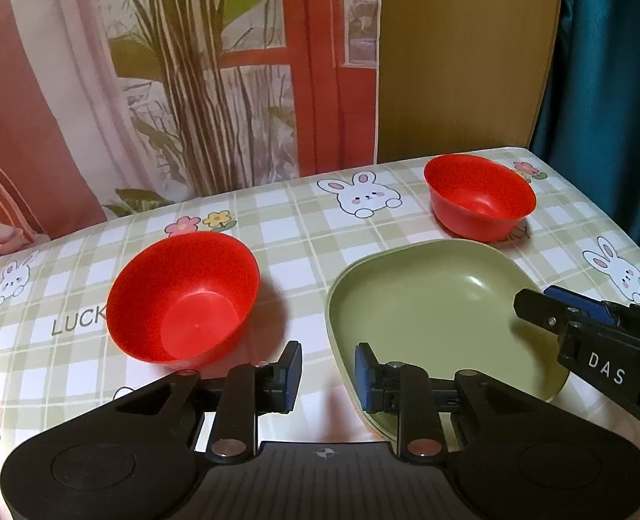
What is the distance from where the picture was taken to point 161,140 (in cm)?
35.7

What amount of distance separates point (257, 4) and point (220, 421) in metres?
0.367

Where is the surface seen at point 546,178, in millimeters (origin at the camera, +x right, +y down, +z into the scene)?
(336, -124, 400)

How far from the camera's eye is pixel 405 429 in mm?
64

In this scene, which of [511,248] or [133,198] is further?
[133,198]

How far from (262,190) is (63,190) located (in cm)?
28.4

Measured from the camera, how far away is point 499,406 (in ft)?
0.242

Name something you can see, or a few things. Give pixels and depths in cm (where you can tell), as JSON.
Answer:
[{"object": "green plate", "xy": [431, 308], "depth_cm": 21.9}, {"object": "teal curtain", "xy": [622, 80]}, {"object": "wooden panel", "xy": [462, 58], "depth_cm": 38.7}, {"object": "plant-and-red-window backdrop", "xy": [177, 80]}]

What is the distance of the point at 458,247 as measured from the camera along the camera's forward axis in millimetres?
225

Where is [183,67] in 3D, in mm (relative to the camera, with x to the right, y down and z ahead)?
(-150, -211, 298)

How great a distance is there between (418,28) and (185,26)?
28.5 centimetres

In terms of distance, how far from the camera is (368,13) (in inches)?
11.86

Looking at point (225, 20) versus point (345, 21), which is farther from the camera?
point (345, 21)

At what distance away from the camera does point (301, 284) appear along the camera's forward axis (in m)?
0.285

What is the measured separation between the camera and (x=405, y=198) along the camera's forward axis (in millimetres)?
365

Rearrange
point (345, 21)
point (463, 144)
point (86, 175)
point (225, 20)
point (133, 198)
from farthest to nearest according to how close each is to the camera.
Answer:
1. point (463, 144)
2. point (133, 198)
3. point (86, 175)
4. point (345, 21)
5. point (225, 20)

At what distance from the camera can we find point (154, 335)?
23.8cm

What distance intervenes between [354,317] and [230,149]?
0.295m
